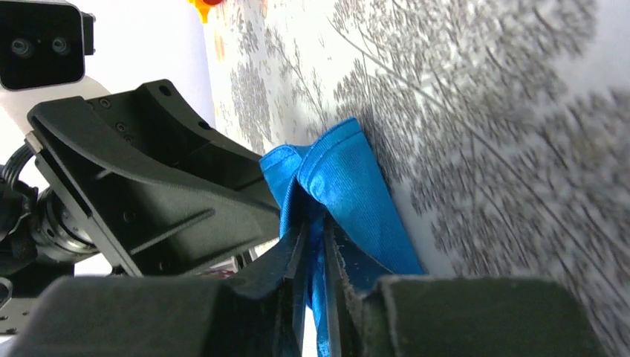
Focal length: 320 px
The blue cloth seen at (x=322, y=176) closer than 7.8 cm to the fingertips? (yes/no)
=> Yes
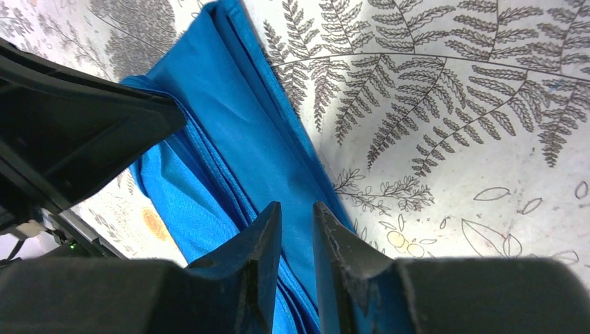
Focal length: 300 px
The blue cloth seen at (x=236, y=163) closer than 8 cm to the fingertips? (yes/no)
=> Yes
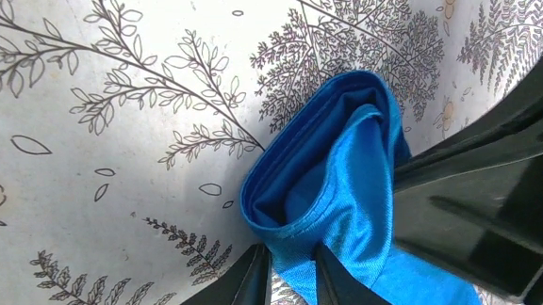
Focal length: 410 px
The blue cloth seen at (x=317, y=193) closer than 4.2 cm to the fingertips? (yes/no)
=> Yes
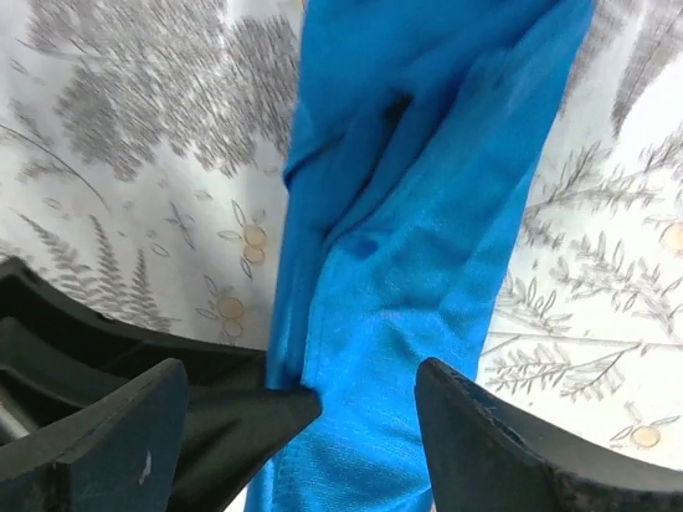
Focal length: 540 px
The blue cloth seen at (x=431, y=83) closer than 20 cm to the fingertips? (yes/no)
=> Yes
